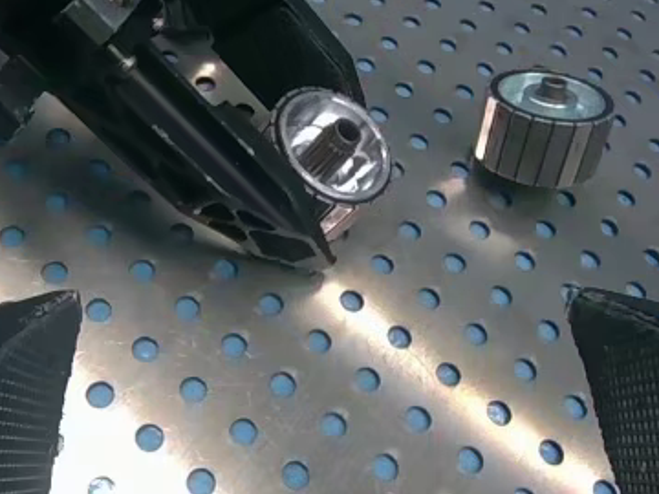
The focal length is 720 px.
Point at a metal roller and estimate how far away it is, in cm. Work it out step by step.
Location: (546, 119)
Endpoints: (483, 113), (604, 144)
Span in the image = √((604 - 483)² + (144 - 113)²) = 125 px
Real span ≈ 3.6 cm
Distance from the camera = focal length × real span / span in the image = 720 × 3.6 / 125 = 20.7 cm
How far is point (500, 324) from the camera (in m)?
0.21
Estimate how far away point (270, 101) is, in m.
0.22
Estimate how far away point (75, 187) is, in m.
0.20
